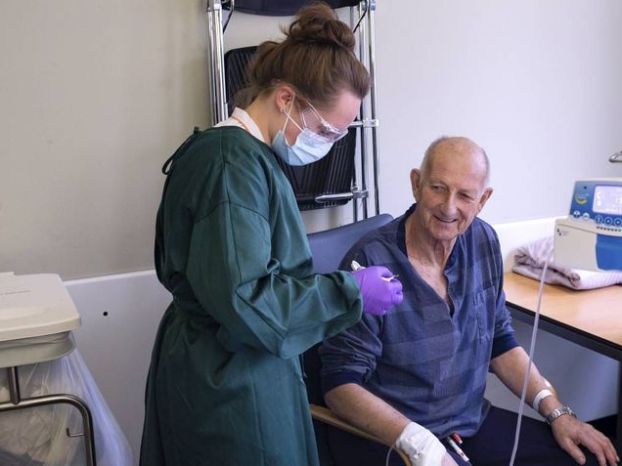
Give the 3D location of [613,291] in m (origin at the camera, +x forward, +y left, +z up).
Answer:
(2.49, -0.94, -0.18)

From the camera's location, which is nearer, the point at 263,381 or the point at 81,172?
the point at 263,381

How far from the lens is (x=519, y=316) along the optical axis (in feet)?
7.83

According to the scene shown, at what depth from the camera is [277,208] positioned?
1.46 meters

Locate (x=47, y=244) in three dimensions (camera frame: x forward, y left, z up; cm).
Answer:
(219, 67, -3)

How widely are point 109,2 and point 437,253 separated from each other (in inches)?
41.4

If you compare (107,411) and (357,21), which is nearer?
(107,411)

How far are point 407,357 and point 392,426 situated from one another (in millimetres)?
176

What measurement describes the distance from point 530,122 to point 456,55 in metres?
0.38

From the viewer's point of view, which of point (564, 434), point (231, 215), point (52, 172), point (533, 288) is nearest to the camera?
point (231, 215)

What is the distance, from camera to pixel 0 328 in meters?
1.62

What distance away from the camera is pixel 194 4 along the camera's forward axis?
2243mm

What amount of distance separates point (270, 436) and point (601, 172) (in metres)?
1.90

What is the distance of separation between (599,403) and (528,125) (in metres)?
1.12

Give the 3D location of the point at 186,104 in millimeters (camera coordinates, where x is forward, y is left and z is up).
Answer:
(2279, 334, 347)

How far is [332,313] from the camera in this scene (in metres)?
1.46

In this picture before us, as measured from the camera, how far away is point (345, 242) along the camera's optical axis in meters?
2.17

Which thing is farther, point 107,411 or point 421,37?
point 421,37

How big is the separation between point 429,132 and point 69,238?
1128mm

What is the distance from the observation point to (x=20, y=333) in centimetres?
163

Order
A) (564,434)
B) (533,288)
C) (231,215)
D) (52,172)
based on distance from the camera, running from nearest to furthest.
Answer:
(231,215) → (564,434) → (52,172) → (533,288)

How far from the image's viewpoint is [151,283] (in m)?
2.28

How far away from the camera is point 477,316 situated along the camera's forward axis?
74.1 inches
